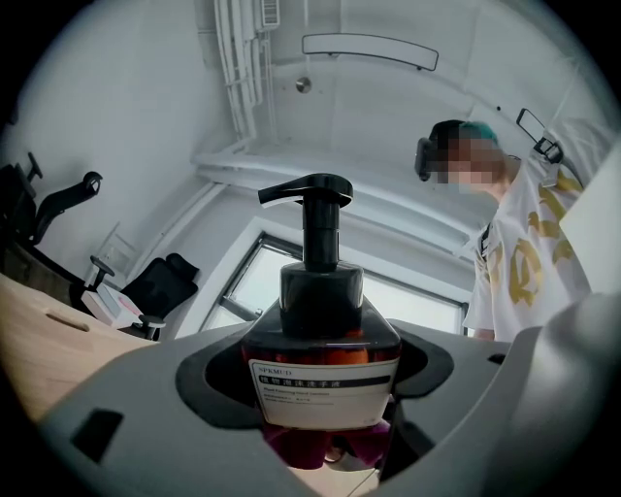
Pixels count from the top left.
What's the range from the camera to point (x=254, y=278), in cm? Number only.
146.0
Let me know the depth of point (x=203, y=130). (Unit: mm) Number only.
1270
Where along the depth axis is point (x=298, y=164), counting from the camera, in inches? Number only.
42.2
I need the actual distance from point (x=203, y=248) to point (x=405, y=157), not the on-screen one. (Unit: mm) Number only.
2611
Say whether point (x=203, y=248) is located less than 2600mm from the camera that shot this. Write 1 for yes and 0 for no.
1
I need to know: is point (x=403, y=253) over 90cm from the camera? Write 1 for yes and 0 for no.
1
